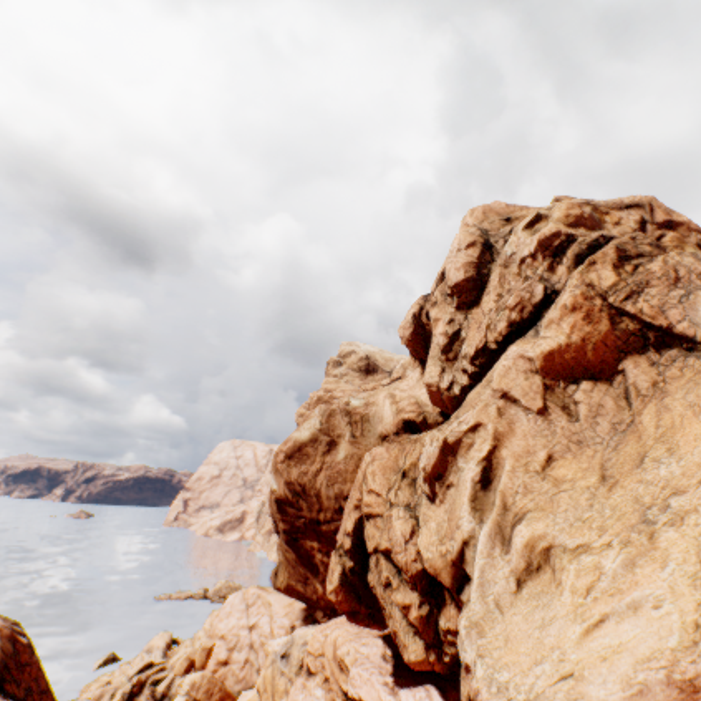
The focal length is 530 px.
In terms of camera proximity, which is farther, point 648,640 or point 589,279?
point 589,279

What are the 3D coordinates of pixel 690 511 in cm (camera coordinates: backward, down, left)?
(-1433, 464, -979)

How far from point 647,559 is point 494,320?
37.6ft

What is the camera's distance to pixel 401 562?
20052mm

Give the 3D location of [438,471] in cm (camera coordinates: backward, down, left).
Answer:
(-1927, 439, -331)

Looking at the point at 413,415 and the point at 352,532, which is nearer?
the point at 352,532

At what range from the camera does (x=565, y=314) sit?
20.2 meters

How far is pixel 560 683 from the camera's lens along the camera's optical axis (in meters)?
12.2

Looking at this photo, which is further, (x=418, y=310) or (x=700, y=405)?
(x=418, y=310)

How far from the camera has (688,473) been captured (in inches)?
600

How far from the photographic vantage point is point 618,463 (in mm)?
16982

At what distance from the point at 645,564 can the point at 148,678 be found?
4537 centimetres

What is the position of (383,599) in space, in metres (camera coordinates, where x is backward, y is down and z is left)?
(-22.03, 10.04, -1.51)

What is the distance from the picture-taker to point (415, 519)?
68.4ft

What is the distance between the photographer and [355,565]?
2420 centimetres

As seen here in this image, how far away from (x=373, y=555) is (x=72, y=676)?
50216 mm

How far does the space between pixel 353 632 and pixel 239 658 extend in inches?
785

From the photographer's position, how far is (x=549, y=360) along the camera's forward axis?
1977cm

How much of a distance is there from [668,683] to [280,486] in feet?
93.6

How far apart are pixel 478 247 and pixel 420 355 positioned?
9464 millimetres

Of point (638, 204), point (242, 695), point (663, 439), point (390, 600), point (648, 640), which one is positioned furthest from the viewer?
point (242, 695)

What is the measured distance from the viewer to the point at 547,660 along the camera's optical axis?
12.8m

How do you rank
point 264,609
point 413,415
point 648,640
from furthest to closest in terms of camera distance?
1. point 264,609
2. point 413,415
3. point 648,640
